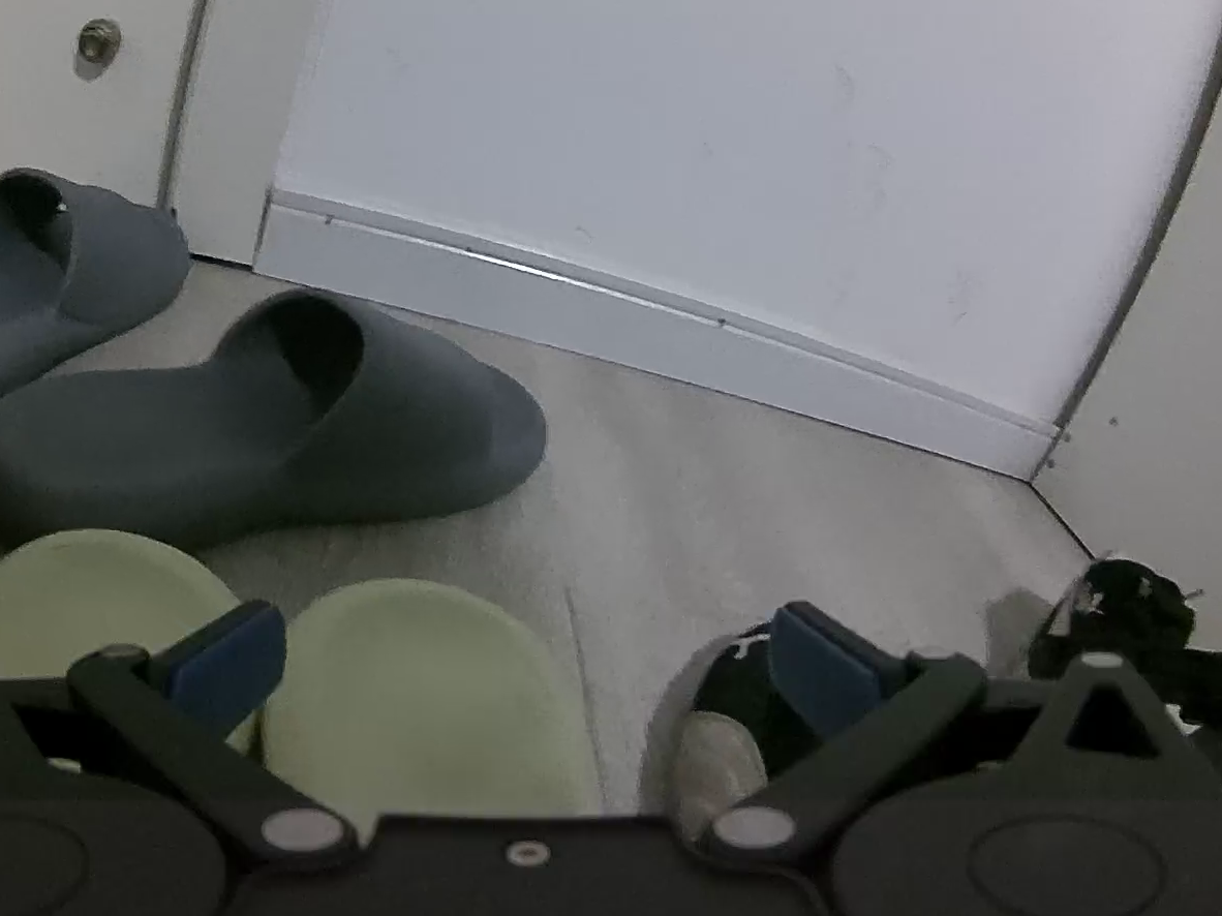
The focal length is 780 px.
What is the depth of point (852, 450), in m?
0.563
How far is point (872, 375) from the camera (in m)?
0.578
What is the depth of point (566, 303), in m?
0.520
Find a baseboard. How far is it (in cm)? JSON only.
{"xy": [324, 243], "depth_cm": 48.2}
